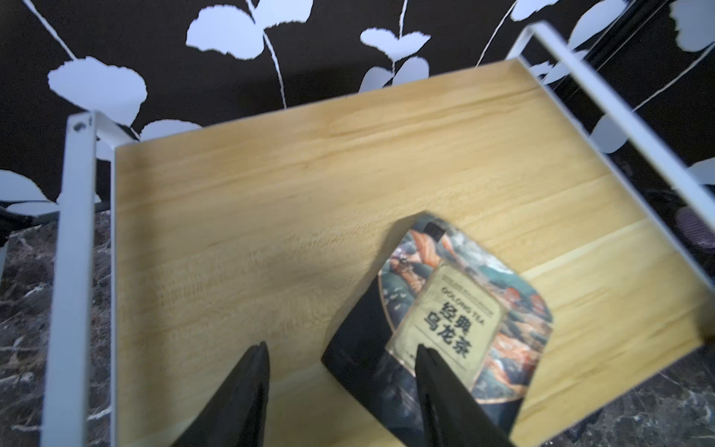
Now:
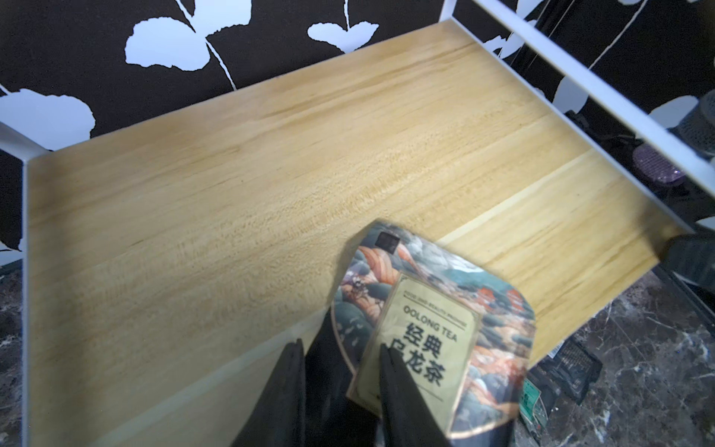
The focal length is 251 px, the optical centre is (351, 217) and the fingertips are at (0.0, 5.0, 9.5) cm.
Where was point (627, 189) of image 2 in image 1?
[679, 264]
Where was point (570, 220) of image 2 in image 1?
[620, 287]
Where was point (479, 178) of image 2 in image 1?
[534, 230]
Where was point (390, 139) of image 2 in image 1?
[450, 177]
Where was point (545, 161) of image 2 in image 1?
[600, 223]
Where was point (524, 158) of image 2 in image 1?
[580, 216]
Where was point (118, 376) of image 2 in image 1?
[194, 368]
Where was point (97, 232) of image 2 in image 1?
[177, 228]
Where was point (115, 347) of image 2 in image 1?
[192, 341]
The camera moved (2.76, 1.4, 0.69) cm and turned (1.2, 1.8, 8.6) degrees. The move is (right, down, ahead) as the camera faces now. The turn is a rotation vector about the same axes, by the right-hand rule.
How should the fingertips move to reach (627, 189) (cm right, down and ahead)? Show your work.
In image 1: (679, 264)
Lens distortion: small
With the camera's turn undone = (679, 264) rotated by (-1.2, -1.8, -8.6) degrees = (663, 220)
Parallax in x = 663 - 627 = 36 px
Pixels from centre = 663 - 351 = 312 px
Depth = (focal length * move right - pixels from centre * move ahead) / parallax = (251 * 2.76 - 312 * 0.69) / 36 = (692.76 - 215.28) / 36 = 477.48 / 36 = 13.3 cm
Right of the camera = (x - centre x) * depth / focal length = (627 - 351) * 13.3 / 251 = 14.6 cm
Down from the camera = (y - centre y) * depth / focal length = (189 - 217) * 13.3 / 251 = -1.5 cm
Offset = (right, down, depth) - fingertips = (14.6, -1.5, 13.3) - (0.0, 5.0, 9.5) = (14.6, -6.5, 3.8) cm
Would the fingertips close on that exact spot? no
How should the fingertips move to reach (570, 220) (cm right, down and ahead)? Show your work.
In image 1: (620, 287)
Lens distortion: small
With the camera's turn undone = (620, 287) rotated by (-1.2, -1.8, -8.6) degrees = (612, 251)
Parallax in x = 612 - 570 = 42 px
Pixels from centre = 612 - 351 = 261 px
Depth = (focal length * move right - pixels from centre * move ahead) / parallax = (251 * 2.76 - 261 * 0.69) / 42 = (692.76 - 180.09) / 42 = 512.67 / 42 = 12.2 cm
Right of the camera = (x - centre x) * depth / focal length = (570 - 351) * 12.2 / 251 = 10.6 cm
Down from the camera = (y - centre y) * depth / focal length = (220 - 217) * 12.2 / 251 = 0.1 cm
Offset = (right, down, depth) - fingertips = (10.6, 0.1, 12.2) - (0.0, 5.0, 9.5) = (10.6, -4.9, 2.7) cm
Would the fingertips close on that exact spot? no
